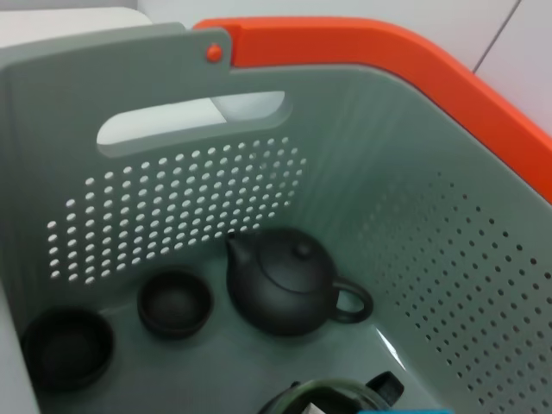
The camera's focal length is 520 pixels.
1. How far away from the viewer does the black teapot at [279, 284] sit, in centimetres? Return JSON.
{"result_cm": 33.5}
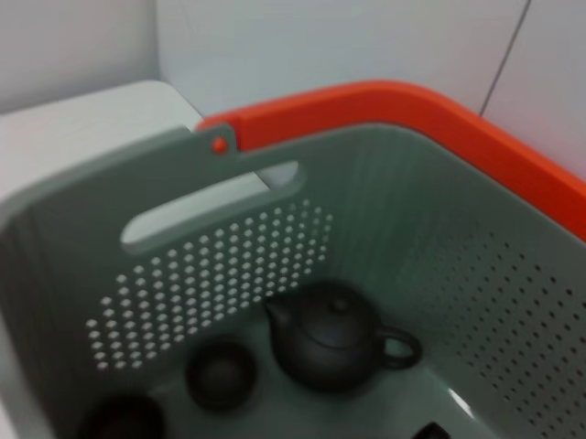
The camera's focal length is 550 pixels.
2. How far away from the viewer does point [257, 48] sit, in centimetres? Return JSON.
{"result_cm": 47.3}
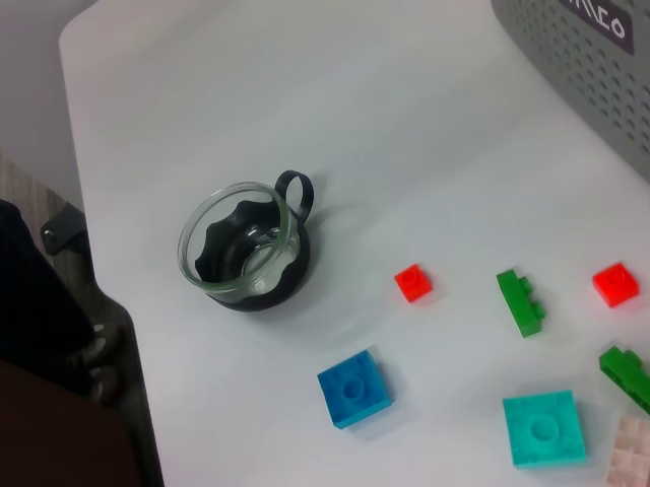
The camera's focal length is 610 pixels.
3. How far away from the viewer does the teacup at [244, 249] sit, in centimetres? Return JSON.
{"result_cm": 39.5}
